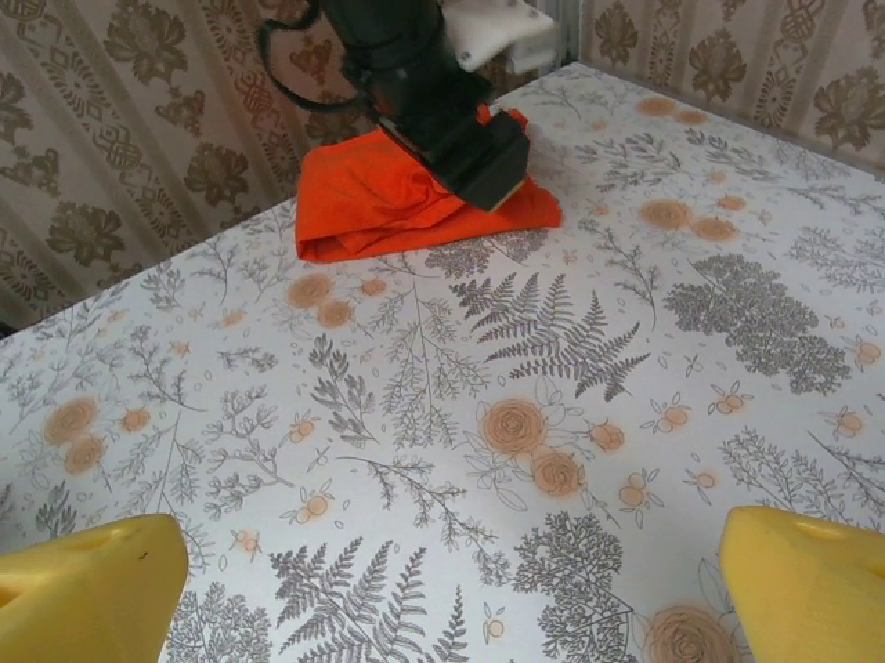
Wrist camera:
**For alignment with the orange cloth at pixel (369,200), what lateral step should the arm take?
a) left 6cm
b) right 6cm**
a

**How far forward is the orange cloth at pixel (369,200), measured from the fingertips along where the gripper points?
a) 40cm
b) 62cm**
a

